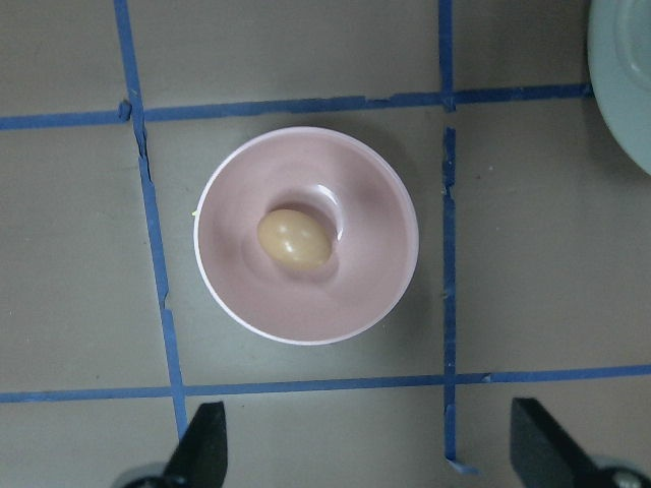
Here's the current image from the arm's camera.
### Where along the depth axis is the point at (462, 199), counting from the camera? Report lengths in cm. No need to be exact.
37 cm

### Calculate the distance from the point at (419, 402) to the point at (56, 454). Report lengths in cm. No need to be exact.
33 cm

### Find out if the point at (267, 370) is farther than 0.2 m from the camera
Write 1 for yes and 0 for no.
1

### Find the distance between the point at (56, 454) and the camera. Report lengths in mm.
431 mm

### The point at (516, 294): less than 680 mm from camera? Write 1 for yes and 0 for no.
1

